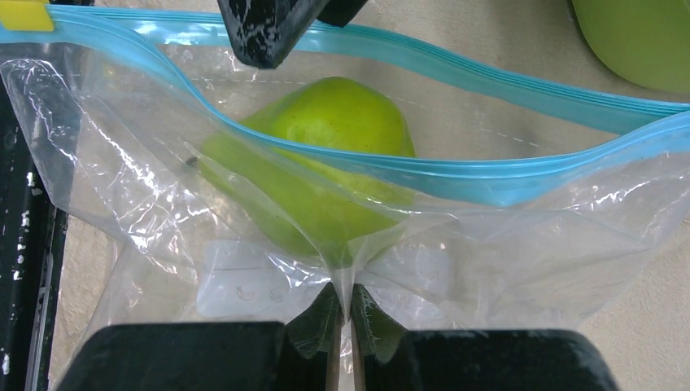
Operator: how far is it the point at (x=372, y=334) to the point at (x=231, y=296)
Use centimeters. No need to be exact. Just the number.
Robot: 11
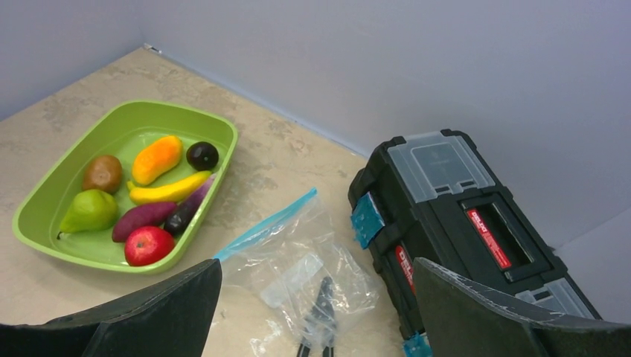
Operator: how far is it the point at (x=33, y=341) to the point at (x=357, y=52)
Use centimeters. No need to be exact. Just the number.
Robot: 63
